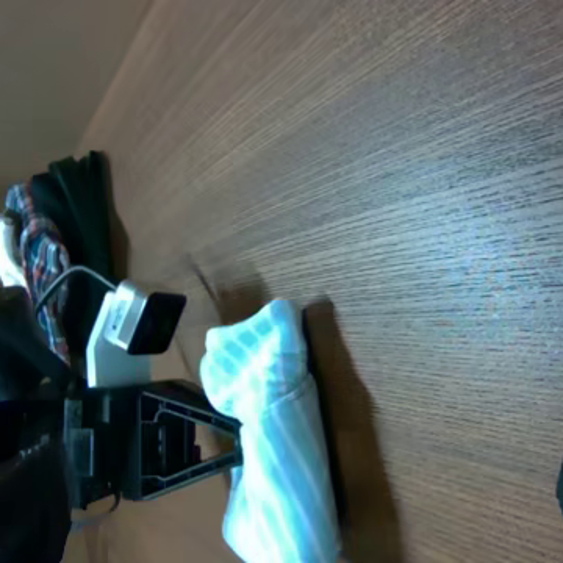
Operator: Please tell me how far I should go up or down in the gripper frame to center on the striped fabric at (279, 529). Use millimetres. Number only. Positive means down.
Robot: 133
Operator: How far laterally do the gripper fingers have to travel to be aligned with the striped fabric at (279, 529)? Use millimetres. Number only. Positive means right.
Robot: -24
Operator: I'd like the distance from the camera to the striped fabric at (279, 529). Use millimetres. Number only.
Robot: 237
